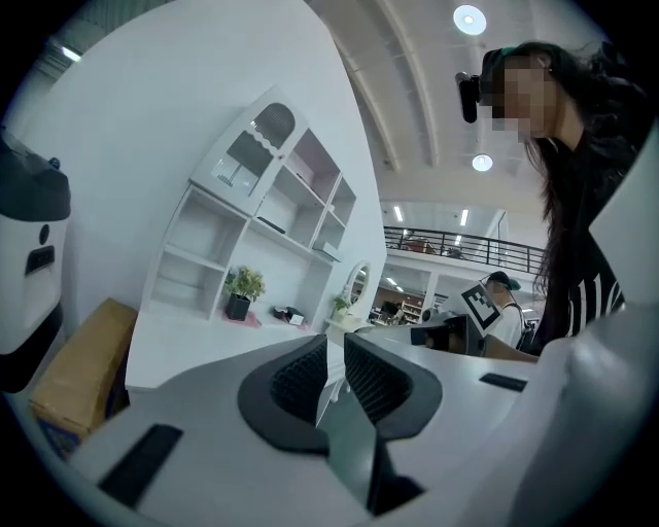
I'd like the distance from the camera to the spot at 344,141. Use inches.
55.2 in.
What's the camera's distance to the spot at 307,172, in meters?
1.132 m.
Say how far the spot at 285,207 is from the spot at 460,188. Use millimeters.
6702 mm.
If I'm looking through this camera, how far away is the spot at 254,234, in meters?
0.910 m.
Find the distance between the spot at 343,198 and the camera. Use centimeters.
136.2 cm.
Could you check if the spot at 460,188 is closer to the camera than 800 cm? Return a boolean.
True
